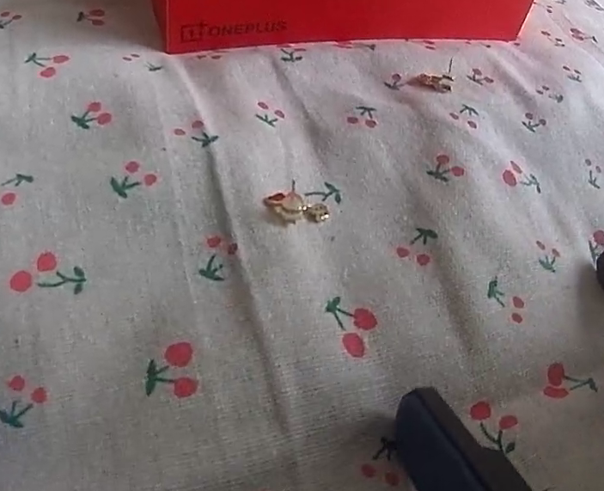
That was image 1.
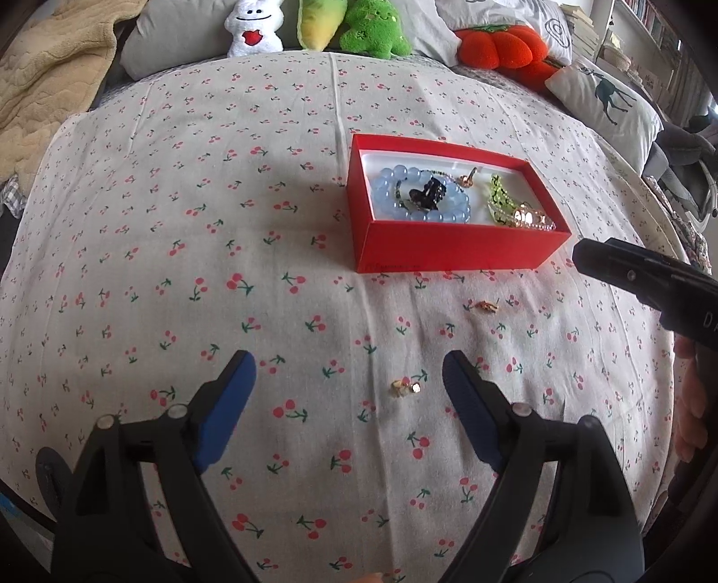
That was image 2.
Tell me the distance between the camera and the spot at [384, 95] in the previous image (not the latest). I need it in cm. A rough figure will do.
19
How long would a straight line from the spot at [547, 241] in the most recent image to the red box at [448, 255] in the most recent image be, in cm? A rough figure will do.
9
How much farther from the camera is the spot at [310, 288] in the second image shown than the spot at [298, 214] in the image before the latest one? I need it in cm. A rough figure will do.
3
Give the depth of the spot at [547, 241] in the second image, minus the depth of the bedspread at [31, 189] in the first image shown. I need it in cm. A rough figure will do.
5
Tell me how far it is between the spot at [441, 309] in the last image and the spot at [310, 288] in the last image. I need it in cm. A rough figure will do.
9
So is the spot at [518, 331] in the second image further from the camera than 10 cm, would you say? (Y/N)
Y
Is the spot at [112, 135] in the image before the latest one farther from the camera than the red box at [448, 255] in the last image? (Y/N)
N
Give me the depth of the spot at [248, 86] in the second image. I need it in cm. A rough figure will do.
29
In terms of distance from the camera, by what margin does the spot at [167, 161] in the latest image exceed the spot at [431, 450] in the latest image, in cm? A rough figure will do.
10
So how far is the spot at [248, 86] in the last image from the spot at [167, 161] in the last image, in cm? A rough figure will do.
16
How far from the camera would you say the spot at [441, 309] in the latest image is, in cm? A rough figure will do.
19
